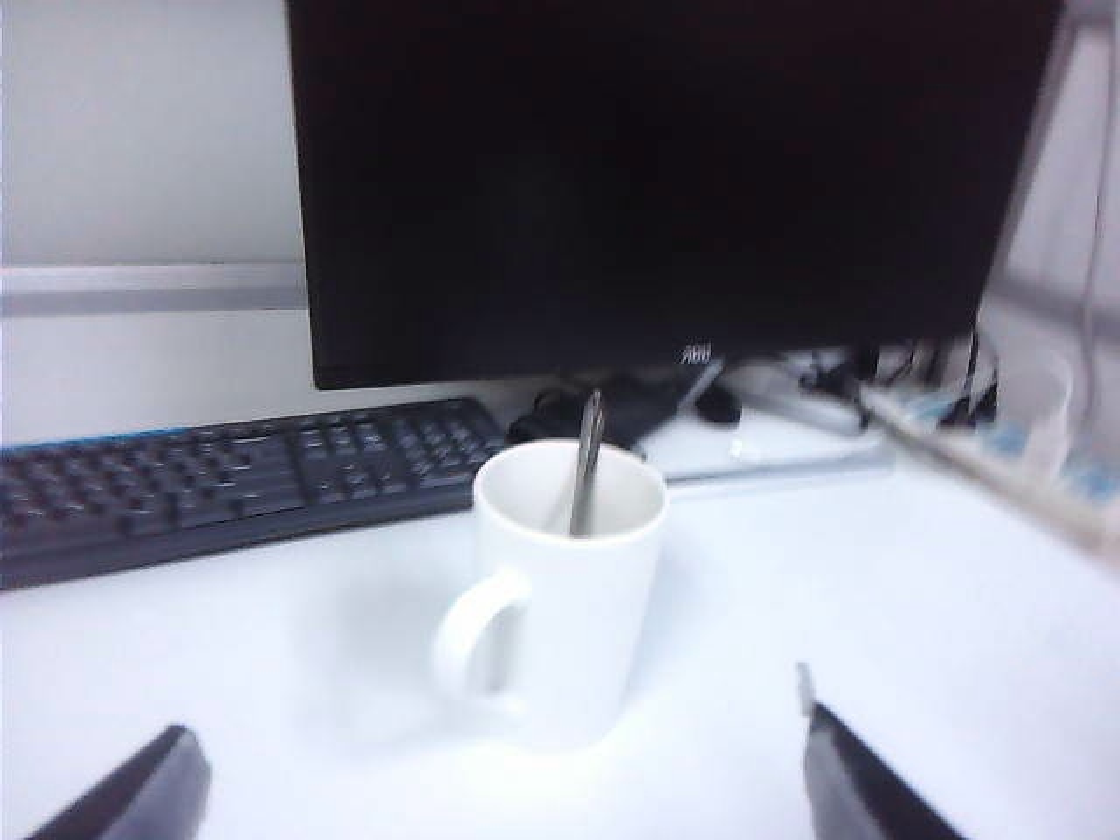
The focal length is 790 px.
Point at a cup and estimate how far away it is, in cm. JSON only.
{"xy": [553, 613], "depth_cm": 32.1}
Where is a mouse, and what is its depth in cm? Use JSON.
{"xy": [718, 403], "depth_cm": 70.1}
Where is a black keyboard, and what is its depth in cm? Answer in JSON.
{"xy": [95, 506], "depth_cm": 46.0}
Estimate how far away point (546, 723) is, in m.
0.354
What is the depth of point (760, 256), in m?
0.566
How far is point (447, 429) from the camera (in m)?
0.586
